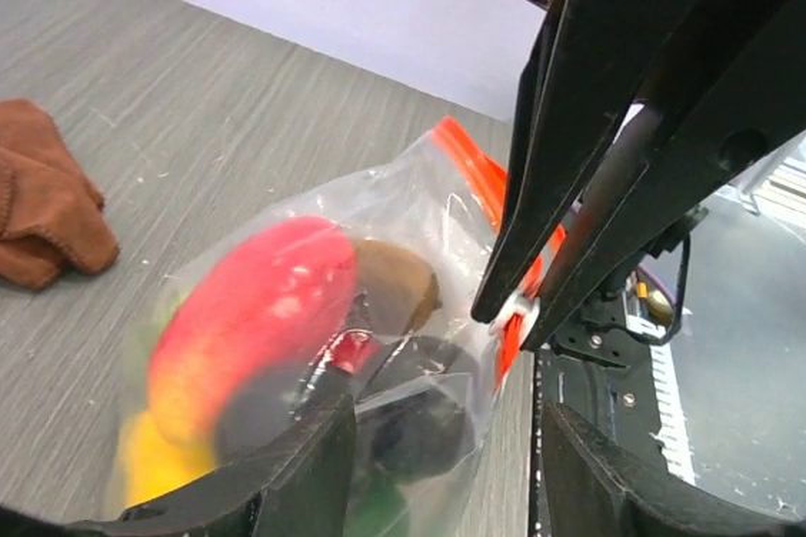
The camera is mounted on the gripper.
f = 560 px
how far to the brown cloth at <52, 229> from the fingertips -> Roughly 30.9 cm
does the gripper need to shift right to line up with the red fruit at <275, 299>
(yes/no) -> No
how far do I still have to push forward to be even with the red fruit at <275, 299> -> Roughly 7.1 cm
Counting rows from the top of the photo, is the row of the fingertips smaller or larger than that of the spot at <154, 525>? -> Smaller
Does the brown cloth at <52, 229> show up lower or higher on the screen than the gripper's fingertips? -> Higher
